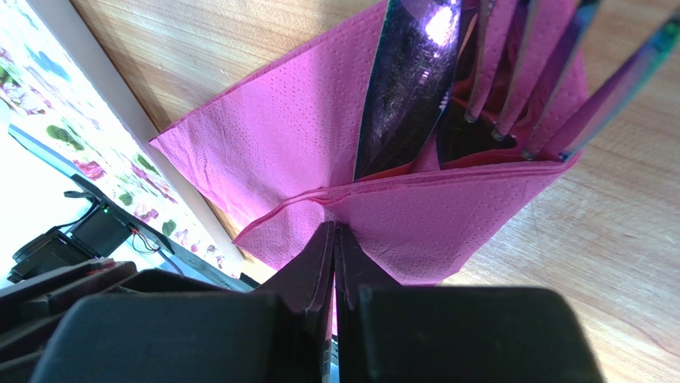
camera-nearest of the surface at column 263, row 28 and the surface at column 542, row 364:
the surface at column 542, row 364
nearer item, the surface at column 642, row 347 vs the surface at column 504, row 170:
the surface at column 504, row 170
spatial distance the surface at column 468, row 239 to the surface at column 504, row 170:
1.3 inches
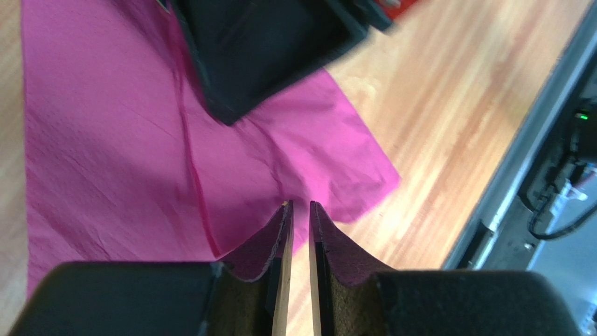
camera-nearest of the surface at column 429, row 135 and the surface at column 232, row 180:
the surface at column 232, row 180
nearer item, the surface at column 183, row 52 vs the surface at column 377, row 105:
the surface at column 183, row 52
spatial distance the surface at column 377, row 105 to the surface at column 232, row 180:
3.8 inches
